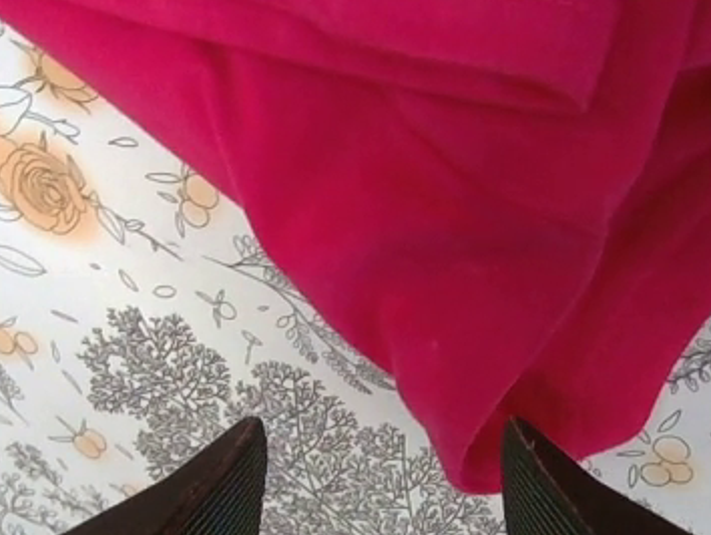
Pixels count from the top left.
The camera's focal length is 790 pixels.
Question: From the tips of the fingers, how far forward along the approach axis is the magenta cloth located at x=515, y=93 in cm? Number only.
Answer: 4.3

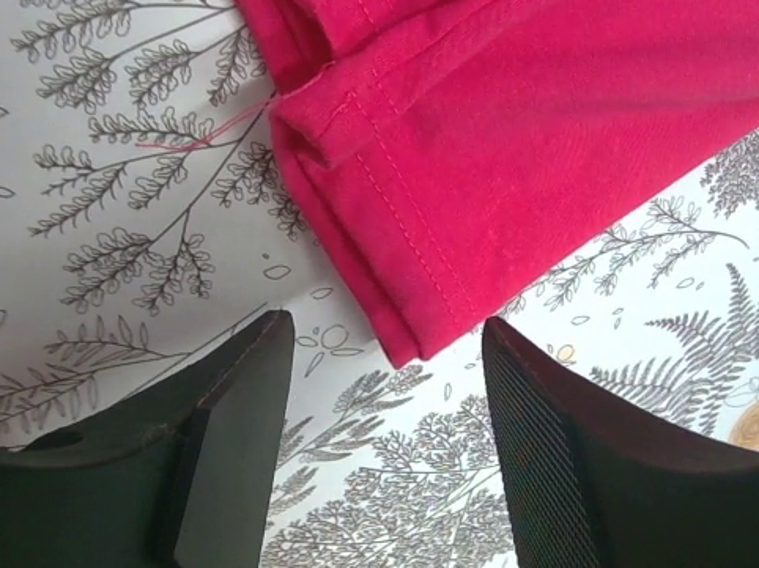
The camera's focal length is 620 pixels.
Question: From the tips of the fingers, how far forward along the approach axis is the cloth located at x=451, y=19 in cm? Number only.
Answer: 4.7

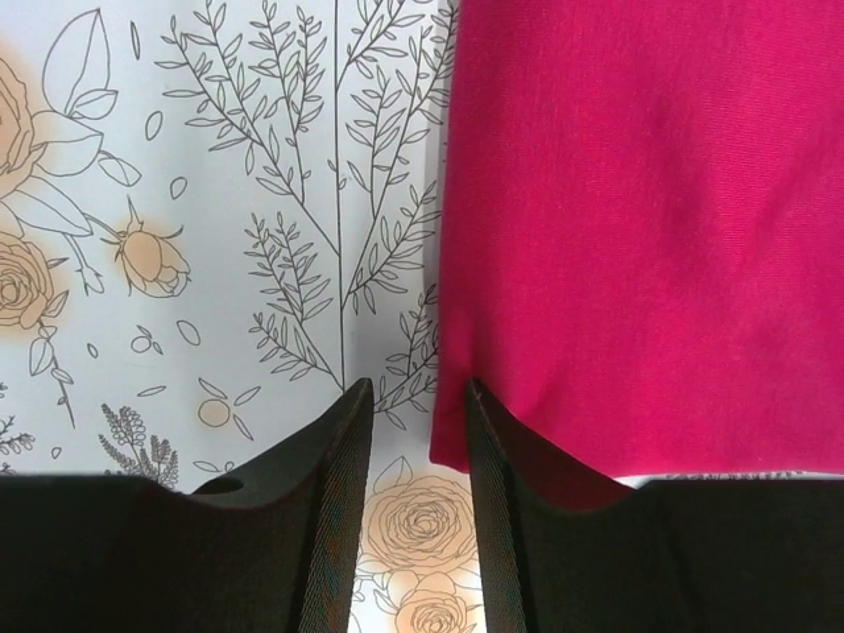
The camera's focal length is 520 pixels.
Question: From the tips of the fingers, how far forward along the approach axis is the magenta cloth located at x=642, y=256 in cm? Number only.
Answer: 2.5

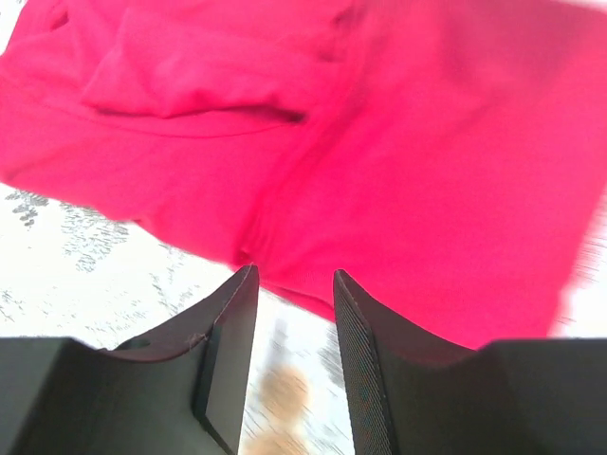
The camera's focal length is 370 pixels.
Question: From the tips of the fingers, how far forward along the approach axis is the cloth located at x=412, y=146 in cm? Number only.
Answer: 9.9

